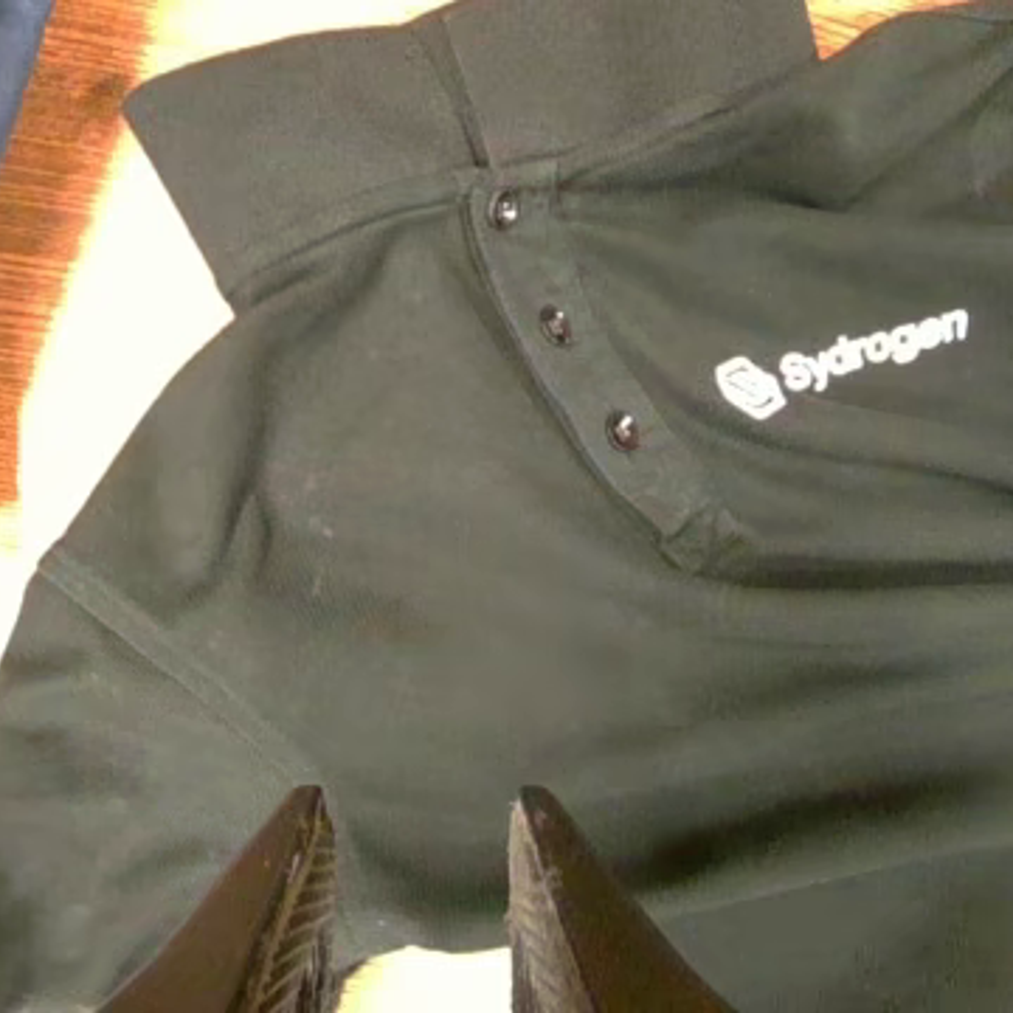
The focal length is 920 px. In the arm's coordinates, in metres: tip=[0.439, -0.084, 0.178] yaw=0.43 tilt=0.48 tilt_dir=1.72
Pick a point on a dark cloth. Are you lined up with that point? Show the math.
Dark cloth: pixel (873, 617)
Going straight down, the gripper lands at: (340, 624)
Gap right in the image ≈ 0.166 m
Gap up in the image ≈ 0.003 m
Image right, in the arm's axes = (cos(yaw), sin(yaw)) = (cos(0.43), sin(0.43)) = (0.909, 0.417)
Image up, in the arm's axes = (-sin(yaw), cos(yaw)) = (-0.417, 0.909)
Move = gap right × image right + gap up × image up = 0.166 × (0.909, 0.417) + 0.003 × (-0.417, 0.909) = (0.150, 0.072) m
New position = tip + move = (0.439, -0.084) + (0.150, 0.072) = (0.589, -0.012) m
Distance to move = √(0.150² + 0.072²) = 0.166 m
Lined up (within 0.02 m)? 0.166 ≥ 0.02, so no
